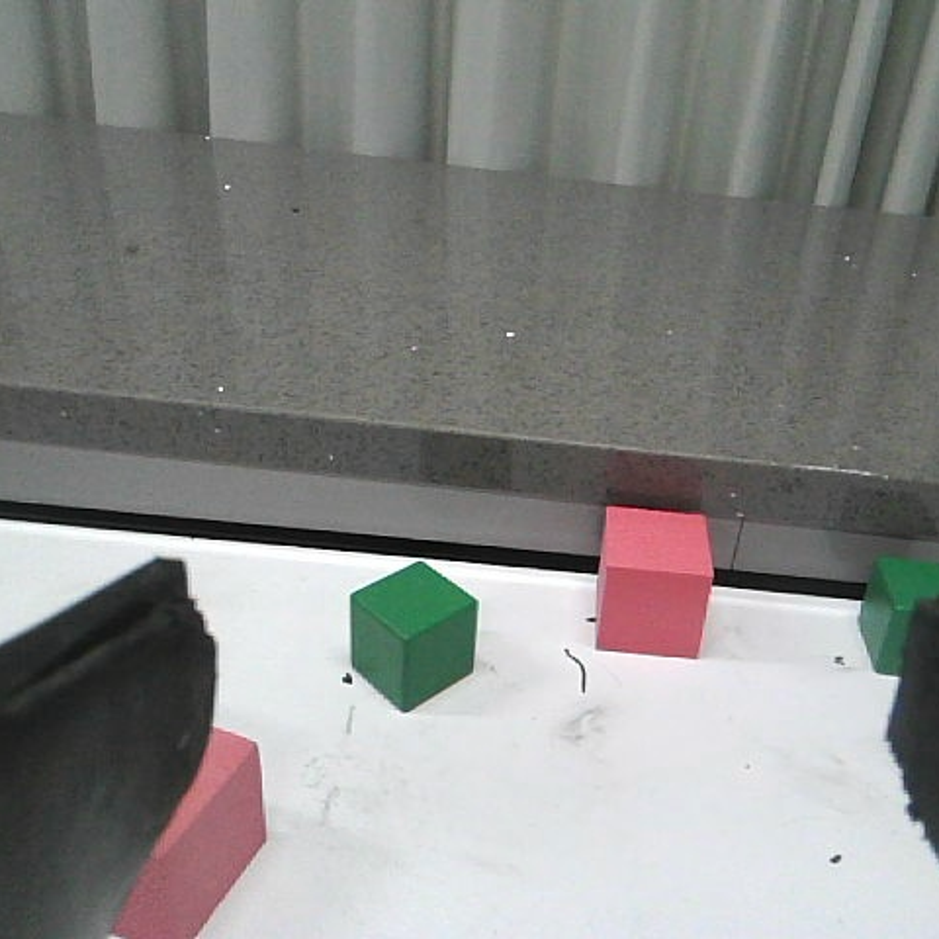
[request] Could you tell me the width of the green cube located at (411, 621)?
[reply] 7.3 cm
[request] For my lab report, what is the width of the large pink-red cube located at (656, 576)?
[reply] 6.2 cm
